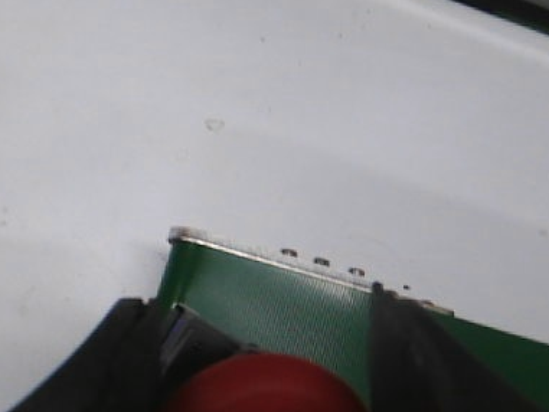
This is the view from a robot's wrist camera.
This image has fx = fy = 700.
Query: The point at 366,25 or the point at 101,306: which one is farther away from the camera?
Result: The point at 366,25.
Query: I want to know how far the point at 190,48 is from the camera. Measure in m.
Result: 0.354 m.
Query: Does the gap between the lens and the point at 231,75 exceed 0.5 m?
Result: No.
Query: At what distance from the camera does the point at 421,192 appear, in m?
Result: 0.364 m.
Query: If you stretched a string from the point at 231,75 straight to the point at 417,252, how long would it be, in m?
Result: 0.129 m.
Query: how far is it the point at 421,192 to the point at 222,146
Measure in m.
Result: 0.105 m.
